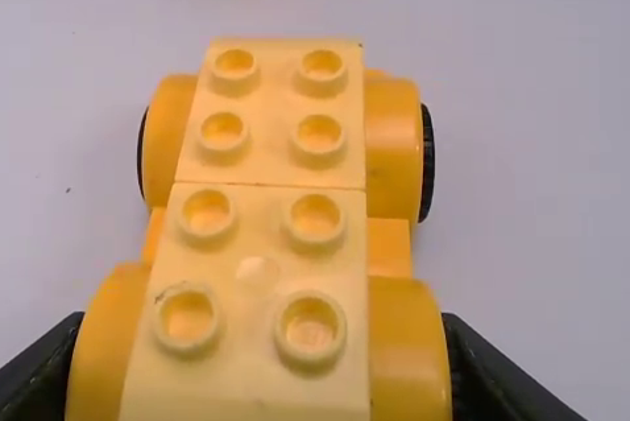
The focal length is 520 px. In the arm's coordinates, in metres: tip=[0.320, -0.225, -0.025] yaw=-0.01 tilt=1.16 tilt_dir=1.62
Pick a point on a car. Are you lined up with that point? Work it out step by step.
Car: at (261, 272)
Going straight down, the gripper lands at: (255, 343)
Gap right in the image ≈ 0.006 m
Gap up in the image ≈ 0.000 m
Image right, in the arm's axes = (cos(yaw), sin(yaw)) = (cos(-0.01), sin(-0.01)) = (1.000, -0.010)
Image up, in the arm's axes = (-sin(yaw), cos(yaw)) = (0.010, 1.000)
Move = gap right · image right + gap up · image up = 0.006 · (1.000, -0.010) + 0.000 · (0.010, 1.000) = (0.006, 0.000) m
Goal = tip + move = (0.320, -0.225) + (0.006, 0.000) = (0.326, -0.225) m
Distance to move = √(0.006² + 0.000²) = 0.006 m
Lined up (within 0.02 m)? 0.006 < 0.02, so yes
